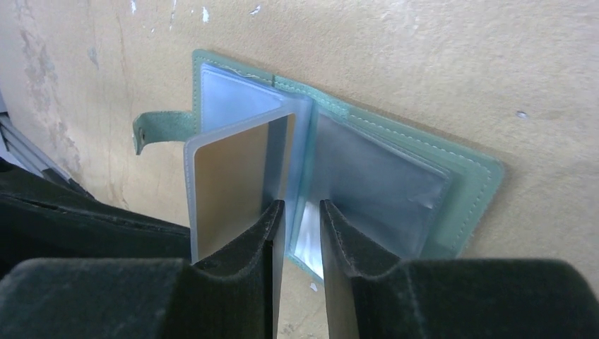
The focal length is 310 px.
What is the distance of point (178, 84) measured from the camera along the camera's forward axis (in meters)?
0.194

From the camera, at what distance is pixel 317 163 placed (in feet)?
0.481

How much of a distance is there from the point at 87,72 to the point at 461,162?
0.305 metres

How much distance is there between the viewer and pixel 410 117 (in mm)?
117

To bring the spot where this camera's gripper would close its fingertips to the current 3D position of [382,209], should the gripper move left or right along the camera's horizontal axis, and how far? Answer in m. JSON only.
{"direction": "right", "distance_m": 0.035}

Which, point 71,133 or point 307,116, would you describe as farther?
point 71,133

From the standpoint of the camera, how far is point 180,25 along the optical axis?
175mm

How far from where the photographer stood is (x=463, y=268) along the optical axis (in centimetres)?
3.3

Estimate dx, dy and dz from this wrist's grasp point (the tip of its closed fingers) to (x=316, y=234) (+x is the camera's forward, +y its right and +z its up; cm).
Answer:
(1.6, 0.7, -1.7)

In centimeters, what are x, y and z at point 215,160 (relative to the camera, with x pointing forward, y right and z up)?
(10.8, -3.1, 0.5)

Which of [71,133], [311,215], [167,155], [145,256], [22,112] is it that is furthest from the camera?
[22,112]

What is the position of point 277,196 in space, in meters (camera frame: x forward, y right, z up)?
(0.149, -0.014, -0.011)

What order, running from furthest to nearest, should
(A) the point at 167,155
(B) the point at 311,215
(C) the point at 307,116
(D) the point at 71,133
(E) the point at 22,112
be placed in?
(E) the point at 22,112, (D) the point at 71,133, (A) the point at 167,155, (B) the point at 311,215, (C) the point at 307,116

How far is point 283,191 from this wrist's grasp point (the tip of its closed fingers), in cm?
1.2

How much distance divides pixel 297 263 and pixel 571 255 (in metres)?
0.128

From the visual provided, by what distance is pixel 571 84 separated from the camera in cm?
8.7

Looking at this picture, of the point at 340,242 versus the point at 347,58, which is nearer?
the point at 340,242

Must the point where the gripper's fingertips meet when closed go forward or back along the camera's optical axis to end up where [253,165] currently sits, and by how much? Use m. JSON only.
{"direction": "back", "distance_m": 0.023}

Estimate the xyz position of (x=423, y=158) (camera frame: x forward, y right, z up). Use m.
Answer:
(0.117, 0.045, 0.006)

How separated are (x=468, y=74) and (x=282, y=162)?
0.082m

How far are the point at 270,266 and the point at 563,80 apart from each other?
4.00 inches

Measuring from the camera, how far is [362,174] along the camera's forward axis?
0.440ft

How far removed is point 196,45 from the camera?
17.3 cm

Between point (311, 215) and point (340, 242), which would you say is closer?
point (340, 242)

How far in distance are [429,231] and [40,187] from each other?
15.2 centimetres

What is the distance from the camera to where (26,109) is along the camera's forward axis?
0.413 meters

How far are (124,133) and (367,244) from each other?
25.1cm
